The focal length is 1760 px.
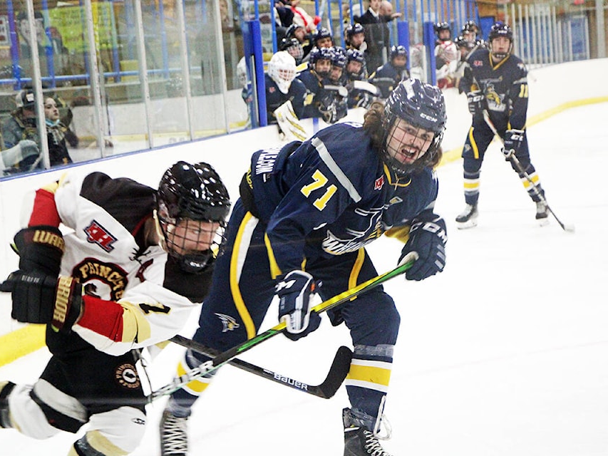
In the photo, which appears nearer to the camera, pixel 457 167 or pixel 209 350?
pixel 209 350

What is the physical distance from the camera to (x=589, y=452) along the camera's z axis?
4068 mm

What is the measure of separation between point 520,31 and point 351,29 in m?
6.40

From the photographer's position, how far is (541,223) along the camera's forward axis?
989 cm

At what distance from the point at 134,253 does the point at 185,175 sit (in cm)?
23

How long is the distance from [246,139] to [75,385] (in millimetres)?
6336

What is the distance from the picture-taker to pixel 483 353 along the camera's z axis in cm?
560

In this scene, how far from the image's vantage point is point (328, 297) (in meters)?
4.27

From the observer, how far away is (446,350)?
567 centimetres

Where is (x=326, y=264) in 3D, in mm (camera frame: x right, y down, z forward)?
(53, 89, 4262)

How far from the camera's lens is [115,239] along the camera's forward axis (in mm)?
3371

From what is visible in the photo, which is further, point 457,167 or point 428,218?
point 457,167

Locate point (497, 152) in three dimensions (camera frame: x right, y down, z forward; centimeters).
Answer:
(131, -51, 1194)

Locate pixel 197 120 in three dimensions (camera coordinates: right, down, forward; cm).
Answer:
(-55, -55, 906)

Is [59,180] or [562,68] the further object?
[562,68]

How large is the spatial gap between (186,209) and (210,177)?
0.44 feet

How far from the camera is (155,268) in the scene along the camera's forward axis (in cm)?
338

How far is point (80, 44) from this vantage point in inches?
280

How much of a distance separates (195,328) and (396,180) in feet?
2.66

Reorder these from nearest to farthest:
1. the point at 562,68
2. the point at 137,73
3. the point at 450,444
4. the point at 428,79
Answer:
the point at 450,444
the point at 137,73
the point at 428,79
the point at 562,68

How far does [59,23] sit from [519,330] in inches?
85.6

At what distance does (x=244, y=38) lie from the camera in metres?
10.6

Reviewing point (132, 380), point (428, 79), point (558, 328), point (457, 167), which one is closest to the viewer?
point (132, 380)
